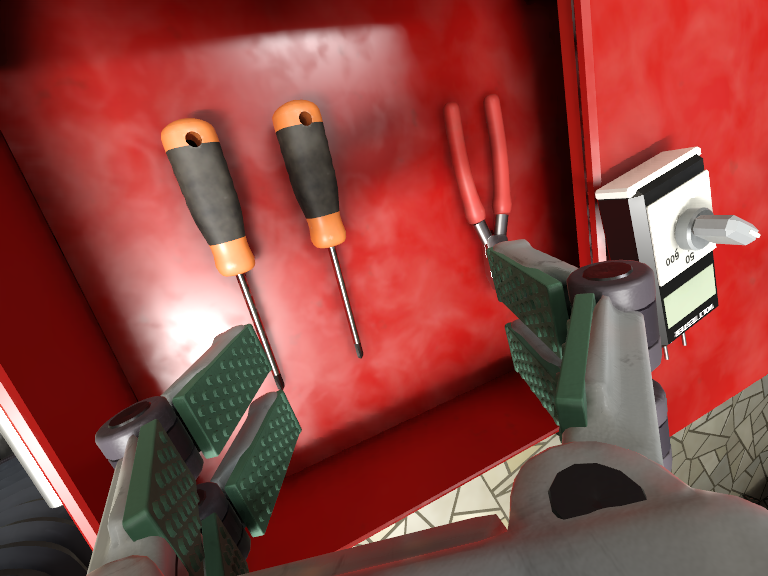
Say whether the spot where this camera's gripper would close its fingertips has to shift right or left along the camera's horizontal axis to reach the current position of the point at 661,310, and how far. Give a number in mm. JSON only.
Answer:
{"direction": "right", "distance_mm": 167}

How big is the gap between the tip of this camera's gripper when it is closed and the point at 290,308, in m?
0.178

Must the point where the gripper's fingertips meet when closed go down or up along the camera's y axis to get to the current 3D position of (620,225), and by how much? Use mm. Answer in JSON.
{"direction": "up", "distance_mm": 61}

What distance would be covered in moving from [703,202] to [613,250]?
53 mm

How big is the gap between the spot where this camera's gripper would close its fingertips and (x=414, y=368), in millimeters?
221

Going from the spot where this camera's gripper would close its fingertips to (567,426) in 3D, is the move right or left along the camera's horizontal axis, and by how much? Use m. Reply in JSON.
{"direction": "right", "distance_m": 0.024}

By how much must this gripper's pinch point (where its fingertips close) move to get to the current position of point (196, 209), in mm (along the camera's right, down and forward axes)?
(-120, -75, 100)

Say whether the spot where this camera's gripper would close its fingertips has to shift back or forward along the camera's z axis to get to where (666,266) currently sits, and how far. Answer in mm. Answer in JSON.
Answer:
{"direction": "forward", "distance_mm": 79}

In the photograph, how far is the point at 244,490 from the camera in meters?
0.101

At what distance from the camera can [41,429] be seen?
163mm

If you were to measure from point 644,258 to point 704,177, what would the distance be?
5.6 centimetres

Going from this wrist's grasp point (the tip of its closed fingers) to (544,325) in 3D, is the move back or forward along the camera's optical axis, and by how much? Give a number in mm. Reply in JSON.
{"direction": "back", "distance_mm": 36}

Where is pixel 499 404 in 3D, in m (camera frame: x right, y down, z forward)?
(0.110, 0.111, 0.339)

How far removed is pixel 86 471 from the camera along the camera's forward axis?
0.599 ft

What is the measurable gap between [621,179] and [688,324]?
10.5cm

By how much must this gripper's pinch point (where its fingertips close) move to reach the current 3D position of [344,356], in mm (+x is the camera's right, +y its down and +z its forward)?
(-35, 35, 185)

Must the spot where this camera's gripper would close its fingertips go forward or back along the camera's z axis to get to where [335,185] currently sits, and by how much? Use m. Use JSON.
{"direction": "forward", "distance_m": 0.131}

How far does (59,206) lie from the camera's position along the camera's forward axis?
224 mm

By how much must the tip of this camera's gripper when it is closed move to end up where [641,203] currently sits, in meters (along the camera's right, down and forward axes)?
(0.139, -0.071, 0.067)

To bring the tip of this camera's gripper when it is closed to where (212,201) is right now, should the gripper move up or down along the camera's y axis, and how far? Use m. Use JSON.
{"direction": "up", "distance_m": 0.080}
